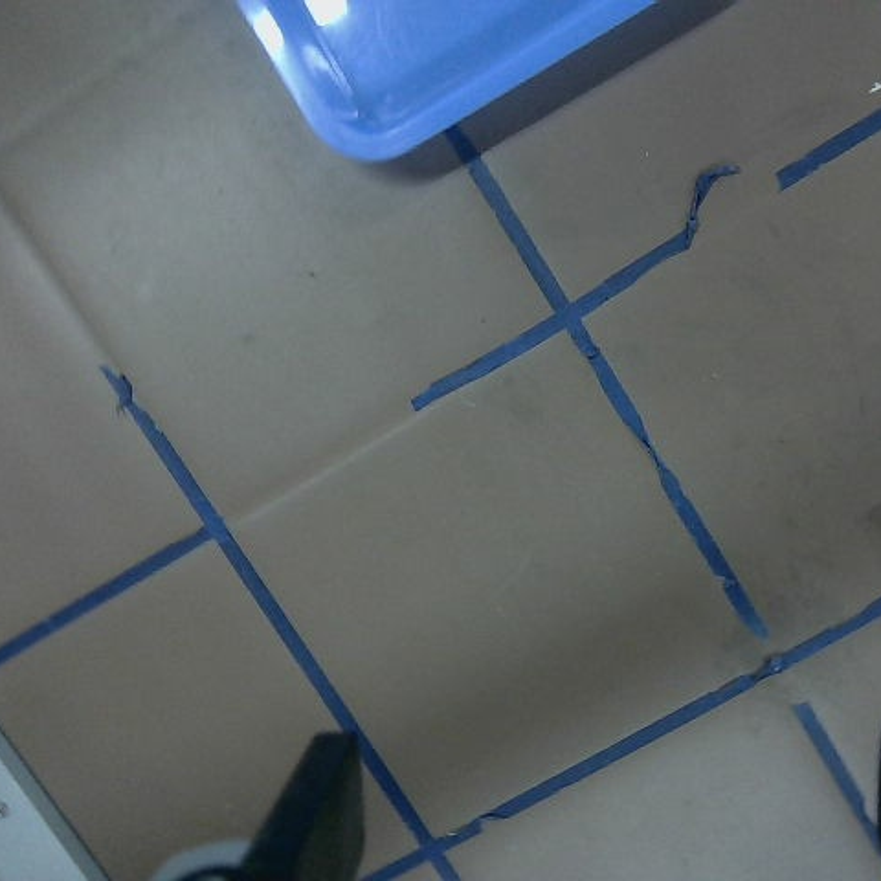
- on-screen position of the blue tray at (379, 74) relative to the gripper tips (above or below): above
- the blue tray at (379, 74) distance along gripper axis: 326 mm
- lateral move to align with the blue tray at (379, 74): 107 mm to the left
